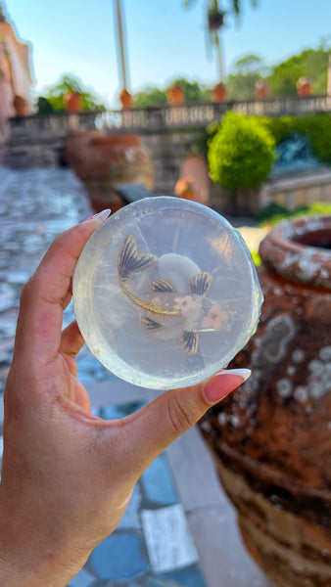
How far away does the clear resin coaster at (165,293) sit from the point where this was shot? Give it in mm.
248
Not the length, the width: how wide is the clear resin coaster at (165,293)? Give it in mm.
82
